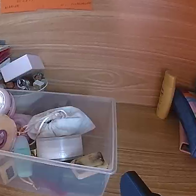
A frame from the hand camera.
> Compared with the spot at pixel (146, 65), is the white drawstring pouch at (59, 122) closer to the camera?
yes
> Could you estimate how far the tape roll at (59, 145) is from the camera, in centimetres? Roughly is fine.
24 cm
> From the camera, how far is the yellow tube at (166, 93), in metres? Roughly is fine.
0.39 m
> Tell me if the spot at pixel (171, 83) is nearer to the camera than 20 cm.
no
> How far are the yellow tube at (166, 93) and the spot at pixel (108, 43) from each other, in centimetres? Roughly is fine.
16 cm
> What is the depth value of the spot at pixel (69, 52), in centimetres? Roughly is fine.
42 cm
